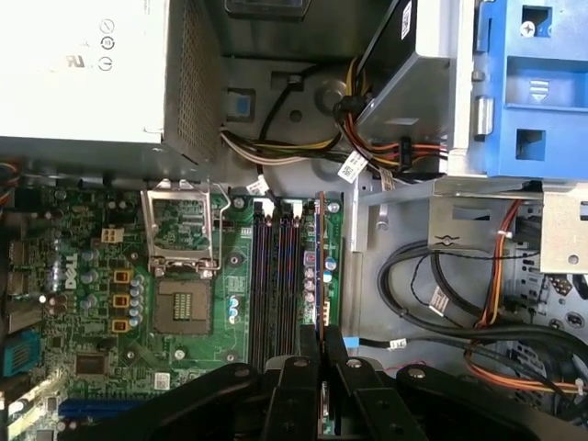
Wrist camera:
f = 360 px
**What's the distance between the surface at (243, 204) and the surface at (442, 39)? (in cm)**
17.7

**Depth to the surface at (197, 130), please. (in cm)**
18.4

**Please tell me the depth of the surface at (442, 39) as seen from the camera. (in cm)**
13.4

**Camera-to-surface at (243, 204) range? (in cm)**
27.4

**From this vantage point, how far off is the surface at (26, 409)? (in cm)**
27.0

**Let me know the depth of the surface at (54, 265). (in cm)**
26.8

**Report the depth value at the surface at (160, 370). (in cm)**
27.3

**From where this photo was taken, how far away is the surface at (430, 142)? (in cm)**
26.8

